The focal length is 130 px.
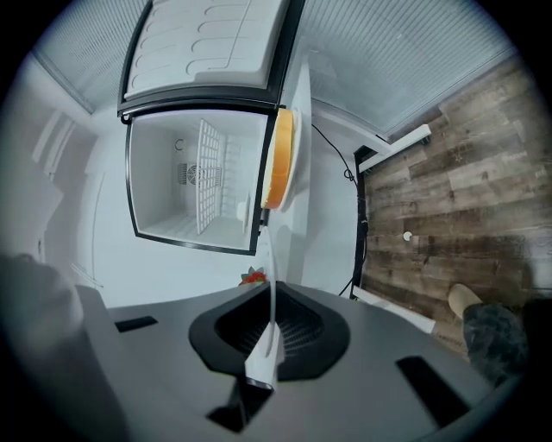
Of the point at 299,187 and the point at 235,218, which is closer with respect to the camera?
the point at 299,187

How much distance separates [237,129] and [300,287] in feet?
1.535

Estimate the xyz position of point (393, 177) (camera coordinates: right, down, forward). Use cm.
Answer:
(75.1, -27.0, 64.3)

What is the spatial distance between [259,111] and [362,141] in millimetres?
646

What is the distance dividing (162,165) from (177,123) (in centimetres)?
18.9

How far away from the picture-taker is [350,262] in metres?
0.845

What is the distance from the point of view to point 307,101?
0.528ft

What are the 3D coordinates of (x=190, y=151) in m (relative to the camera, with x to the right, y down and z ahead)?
(-0.353, -0.281, 0.445)

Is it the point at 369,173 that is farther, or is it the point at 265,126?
the point at 369,173

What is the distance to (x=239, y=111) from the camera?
10.05 inches

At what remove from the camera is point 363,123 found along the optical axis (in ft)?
2.063

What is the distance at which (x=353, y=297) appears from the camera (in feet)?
2.616

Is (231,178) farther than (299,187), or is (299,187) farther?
(231,178)

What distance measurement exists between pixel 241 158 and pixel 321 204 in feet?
1.853

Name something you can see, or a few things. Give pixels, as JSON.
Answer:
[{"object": "strawberries", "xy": [254, 277]}]

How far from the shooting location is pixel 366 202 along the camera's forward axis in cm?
87.3

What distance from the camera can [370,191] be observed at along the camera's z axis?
0.841 metres

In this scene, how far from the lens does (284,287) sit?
0.095 m
